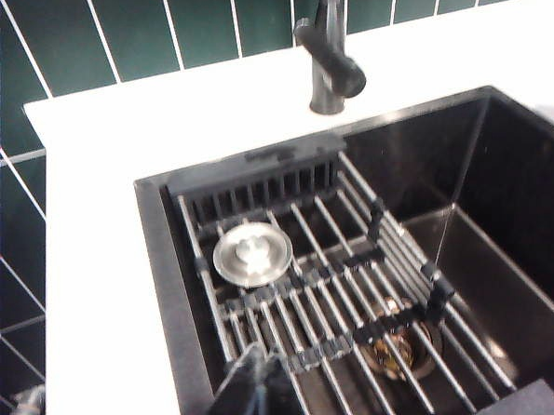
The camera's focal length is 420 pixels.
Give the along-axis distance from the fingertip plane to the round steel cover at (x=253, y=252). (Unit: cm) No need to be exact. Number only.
30

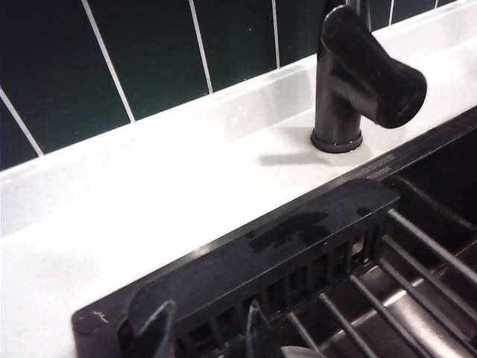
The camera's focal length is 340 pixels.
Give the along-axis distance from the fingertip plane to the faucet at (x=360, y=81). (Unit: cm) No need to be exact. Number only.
16

